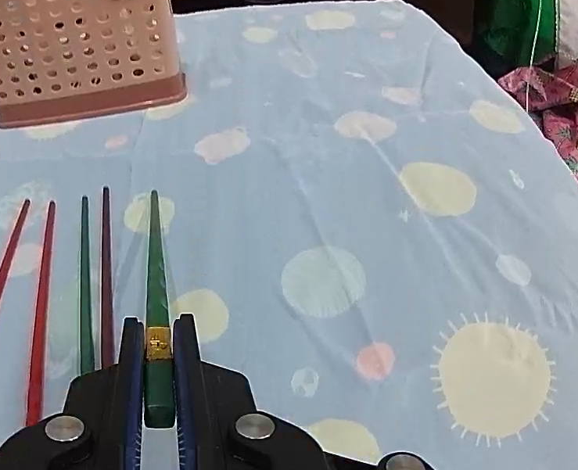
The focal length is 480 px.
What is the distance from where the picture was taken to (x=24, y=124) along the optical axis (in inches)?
15.36

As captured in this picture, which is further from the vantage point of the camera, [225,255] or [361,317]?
[225,255]

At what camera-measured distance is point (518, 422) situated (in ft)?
0.65

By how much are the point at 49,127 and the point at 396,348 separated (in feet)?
1.10

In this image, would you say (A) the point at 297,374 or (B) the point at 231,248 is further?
(B) the point at 231,248

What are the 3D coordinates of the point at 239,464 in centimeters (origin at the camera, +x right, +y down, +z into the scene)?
(-0.6, 3.6, 6.9)

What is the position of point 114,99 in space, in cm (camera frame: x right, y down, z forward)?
(-15.0, -12.0, 39.5)

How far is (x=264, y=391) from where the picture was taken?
217mm

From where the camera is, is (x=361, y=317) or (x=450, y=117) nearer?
(x=361, y=317)

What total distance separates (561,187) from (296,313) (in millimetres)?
223

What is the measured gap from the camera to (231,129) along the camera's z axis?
0.37 m

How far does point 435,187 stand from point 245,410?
0.860 feet

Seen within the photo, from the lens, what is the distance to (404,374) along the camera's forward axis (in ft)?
0.72

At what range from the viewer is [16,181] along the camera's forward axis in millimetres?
329

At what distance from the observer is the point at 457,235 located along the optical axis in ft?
0.93

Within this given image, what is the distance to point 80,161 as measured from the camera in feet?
1.12

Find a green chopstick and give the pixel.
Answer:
[156,267]

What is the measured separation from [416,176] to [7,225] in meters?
0.28
